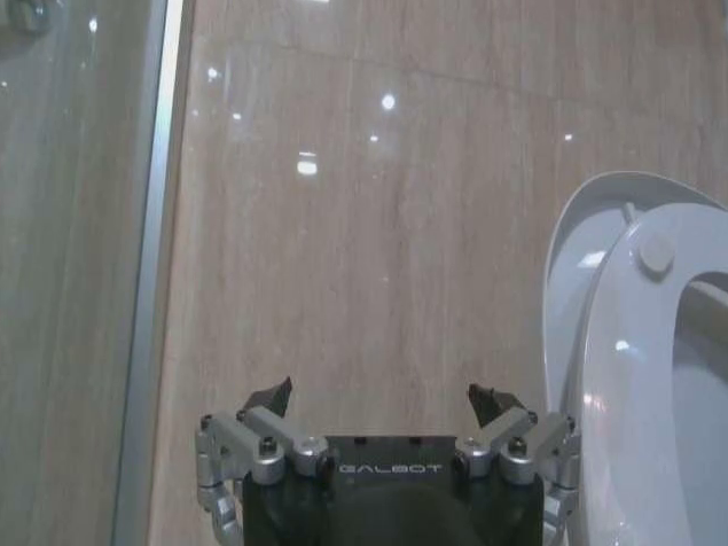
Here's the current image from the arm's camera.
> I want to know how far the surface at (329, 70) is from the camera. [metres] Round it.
0.63 m
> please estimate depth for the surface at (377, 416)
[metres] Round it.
0.55 m
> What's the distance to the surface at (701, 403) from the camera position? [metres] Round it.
0.37 m
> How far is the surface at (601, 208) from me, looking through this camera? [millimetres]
414 mm
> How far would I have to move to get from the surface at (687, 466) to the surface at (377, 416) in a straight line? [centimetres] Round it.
36 cm
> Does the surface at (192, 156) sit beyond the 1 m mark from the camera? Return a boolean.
False
